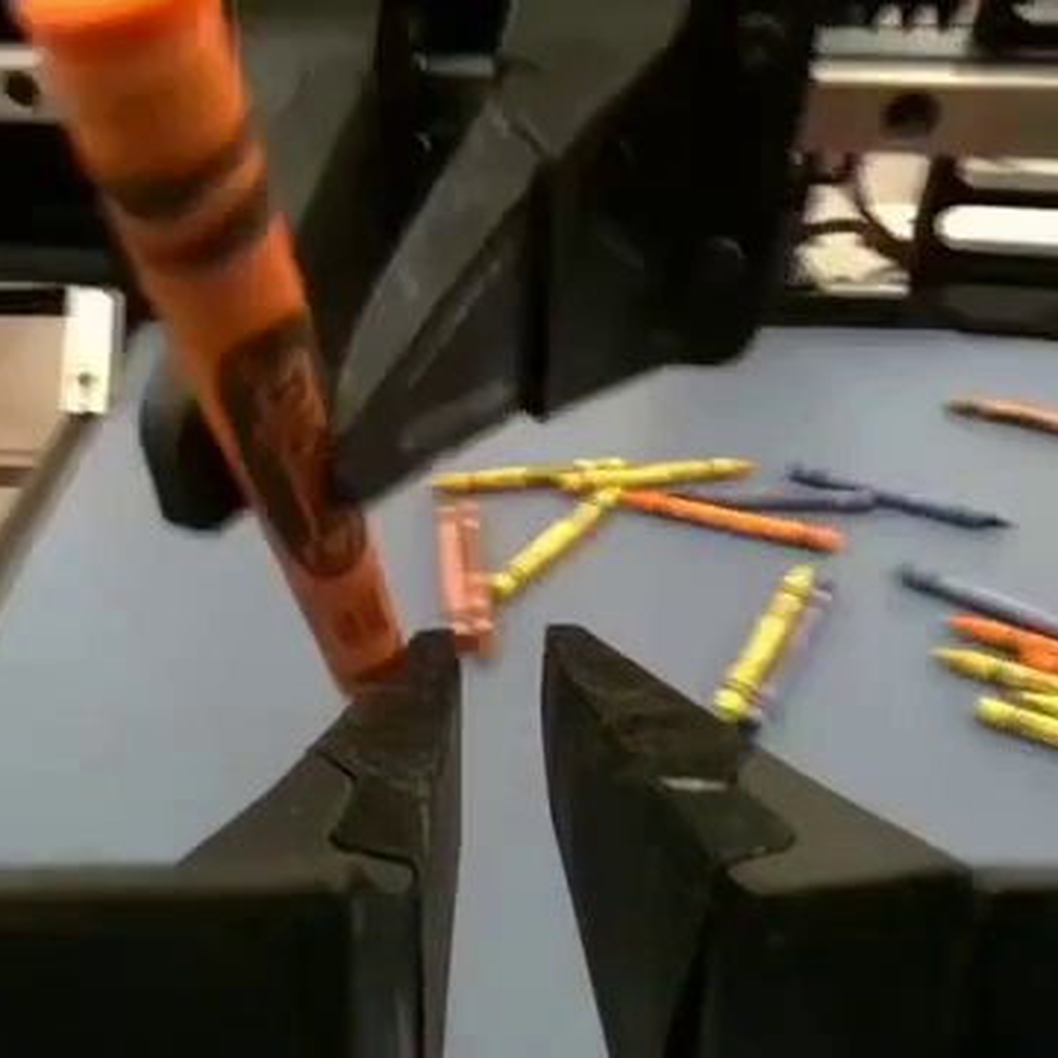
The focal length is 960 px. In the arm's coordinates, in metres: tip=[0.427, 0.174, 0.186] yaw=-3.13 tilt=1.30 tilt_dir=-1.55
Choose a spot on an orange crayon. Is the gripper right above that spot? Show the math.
Orange crayon: pixel (136, 54)
Spot straight below the gripper: (491, 685)
Offset right in the picture ≈ -0.019 m
Offset up in the picture ≈ -0.029 m (as if seen from straight overhead; perspective puts the point's pixel above the landing spot)
Picture right, in the arm's axes = (cos(yaw), sin(yaw)) = (cos(-3.13), sin(-3.13)) = (-1.000, -0.012)
Picture up, in the arm's axes = (-sin(yaw), cos(yaw)) = (0.012, -1.000)
Move = offset right × picture right + offset up × picture up = -0.019 × (-1.000, -0.012) + (-0.029) × (0.012, -1.000) = (0.019, 0.029) m
Target = tip + move = (0.427, 0.174) + (0.019, 0.029) = (0.446, 0.203) m
Distance to move = √(0.019² + 0.029²) = 0.035 m
Lined up (within 0.02 m)? 0.035 ≥ 0.02, so no
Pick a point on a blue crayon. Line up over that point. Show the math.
Blue crayon: pixel (974, 518)
Spot straight below the gripper: (491, 685)
Offset right in the picture ≈ 0.228 m
Offset up in the picture ≈ 0.252 m
Picture right, in the arm's axes = (cos(yaw), sin(yaw)) = (cos(-3.13), sin(-3.13)) = (-1.000, -0.012)
Picture up, in the arm's axes = (-sin(yaw), cos(yaw)) = (0.012, -1.000)
Move = offset right × picture right + offset up × picture up = 0.228 × (-1.000, -0.012) + 0.252 × (0.012, -1.000) = (-0.225, -0.255) m
Target = tip + move = (0.427, 0.174) + (-0.225, -0.255) = (0.202, -0.081) m
Distance to move = √((-0.225)² + (-0.255)²) = 0.340 m
Lined up before the move (within 0.02 m)? 0.340 ≥ 0.02, so no
